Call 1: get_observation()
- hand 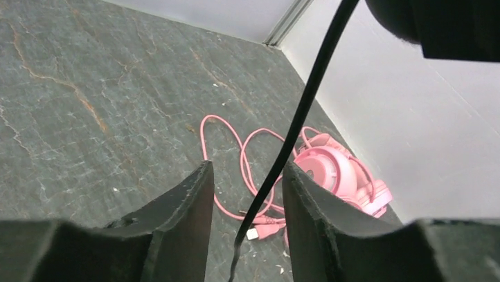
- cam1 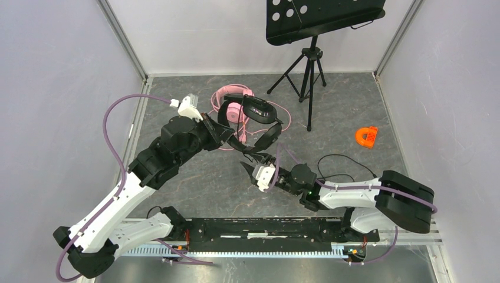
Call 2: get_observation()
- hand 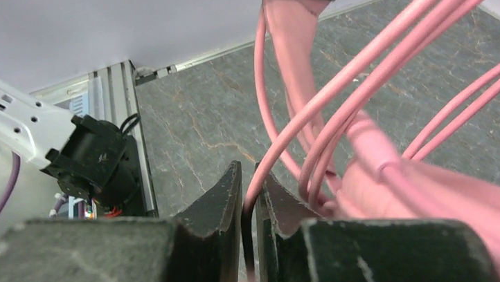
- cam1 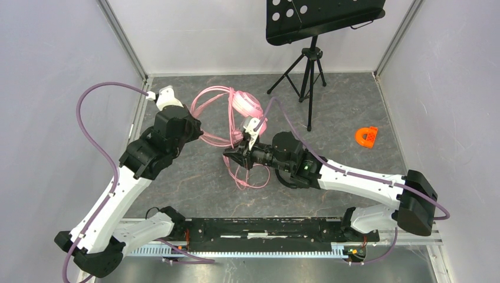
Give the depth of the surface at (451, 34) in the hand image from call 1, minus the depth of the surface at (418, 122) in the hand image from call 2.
-40.2 centimeters
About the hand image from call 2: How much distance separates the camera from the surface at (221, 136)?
roughly 49.8 centimeters
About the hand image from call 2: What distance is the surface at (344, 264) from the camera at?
roughly 3.1 centimeters
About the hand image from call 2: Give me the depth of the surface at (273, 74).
roughly 56.0 centimeters
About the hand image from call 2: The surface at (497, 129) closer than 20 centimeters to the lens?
no
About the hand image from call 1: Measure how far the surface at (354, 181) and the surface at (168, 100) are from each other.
roughly 29.7 centimeters
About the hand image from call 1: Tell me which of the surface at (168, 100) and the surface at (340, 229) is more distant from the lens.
the surface at (168, 100)
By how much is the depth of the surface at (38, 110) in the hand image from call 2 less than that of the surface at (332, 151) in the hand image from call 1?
12.6 centimeters
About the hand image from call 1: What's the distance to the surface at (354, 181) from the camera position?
roughly 42.2 centimeters
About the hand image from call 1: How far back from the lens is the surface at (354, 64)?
roughly 72.1 centimeters
